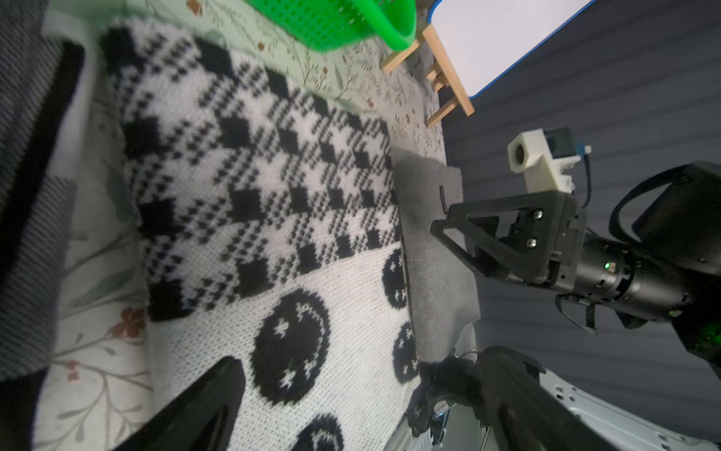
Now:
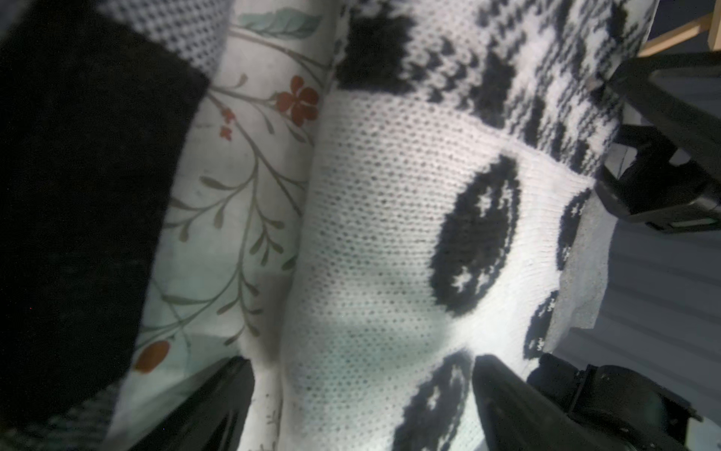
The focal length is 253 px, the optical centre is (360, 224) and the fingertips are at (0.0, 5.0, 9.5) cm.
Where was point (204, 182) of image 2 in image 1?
[61, 417]
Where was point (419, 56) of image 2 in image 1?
[191, 294]
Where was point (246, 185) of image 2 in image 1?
[100, 398]
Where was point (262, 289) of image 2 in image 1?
out of view
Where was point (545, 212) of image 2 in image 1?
[361, 285]
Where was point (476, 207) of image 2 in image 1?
[275, 334]
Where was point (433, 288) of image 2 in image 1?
[265, 396]
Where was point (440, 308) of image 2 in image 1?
[279, 405]
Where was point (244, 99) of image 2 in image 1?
[83, 347]
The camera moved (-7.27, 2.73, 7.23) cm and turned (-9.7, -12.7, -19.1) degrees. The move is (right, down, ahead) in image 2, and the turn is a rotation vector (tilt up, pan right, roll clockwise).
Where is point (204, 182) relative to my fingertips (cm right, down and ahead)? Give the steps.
In image 1: (61, 417)
Lens distortion: small, but non-square pixels can throw off triangulation
Estimated depth ≈ 7.7 cm
Right of the camera = (x − centre x) × depth ÷ focal length = (204 − 360) × 7.7 ÷ 253 = -4.7 cm
Down from the camera = (y − centre y) × depth ÷ focal length = (182 − 224) × 7.7 ÷ 253 = -1.3 cm
Offset = (right, down, depth) − fingertips = (-4.7, -1.3, 7.7) − (0.0, 5.0, 9.5) = (-4.7, -6.3, -1.8) cm
Between the fingers? no
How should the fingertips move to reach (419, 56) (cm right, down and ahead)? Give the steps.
In image 1: (191, 294)
Lens distortion: small
Corrected for the turn = (191, 294) rotated by (9.7, 12.7, 19.1) degrees = (259, 202)
Disparity in x = 259 − 419 = -160 px
Pixels from centre = 259 − 360 = -101 px
Depth = (focal length × move right − pixels from centre × move ahead) ÷ disparity = (253 × (-7.27) − (-101) × 7.23) ÷ (-160) = (-1839.31 − (-730.23)) ÷ (-160) = -1109.08 ÷ (-160) = 6.9 cm
Right of the camera ≈ 1.6 cm
Down from the camera ≈ -4.3 cm
Offset = (right, down, depth) − fingertips = (1.6, -4.3, 6.9) − (0.0, 5.0, 9.5) = (1.6, -9.3, -2.6) cm
Between the fingers? no
